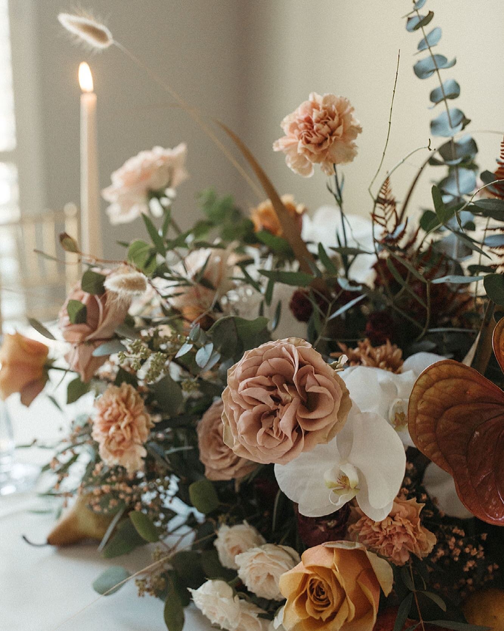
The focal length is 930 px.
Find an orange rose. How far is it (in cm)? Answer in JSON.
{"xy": [271, 217], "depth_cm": 94.1}
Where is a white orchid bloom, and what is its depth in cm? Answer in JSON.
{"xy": [348, 469], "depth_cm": 56.8}
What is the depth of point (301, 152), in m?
0.645
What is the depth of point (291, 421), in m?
0.534
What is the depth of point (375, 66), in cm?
121.8
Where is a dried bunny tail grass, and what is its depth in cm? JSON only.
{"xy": [87, 30], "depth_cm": 74.6}
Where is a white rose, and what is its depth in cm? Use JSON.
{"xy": [265, 568], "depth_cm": 61.5}
